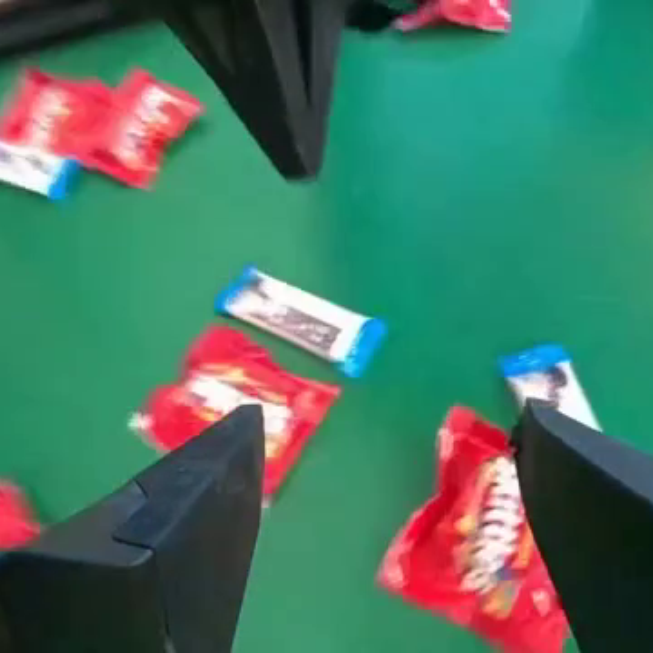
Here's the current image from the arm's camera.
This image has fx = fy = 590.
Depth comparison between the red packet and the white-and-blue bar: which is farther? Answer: the white-and-blue bar
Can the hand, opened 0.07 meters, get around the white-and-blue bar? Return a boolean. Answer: true
